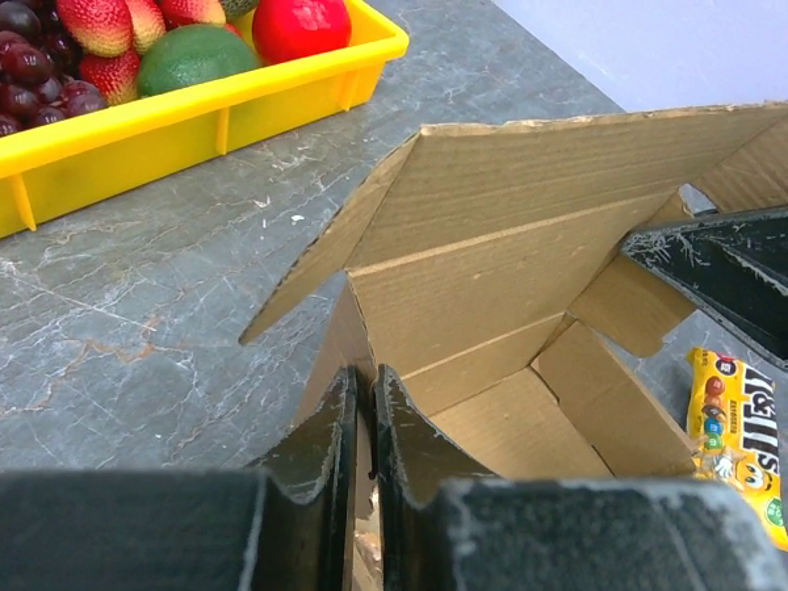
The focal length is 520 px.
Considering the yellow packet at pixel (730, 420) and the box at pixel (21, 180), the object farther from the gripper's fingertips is the yellow packet.
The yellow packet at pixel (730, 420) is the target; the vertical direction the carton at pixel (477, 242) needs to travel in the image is down.
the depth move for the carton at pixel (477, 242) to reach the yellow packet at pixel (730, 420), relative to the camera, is farther
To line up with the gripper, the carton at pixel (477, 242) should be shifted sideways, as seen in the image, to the left.
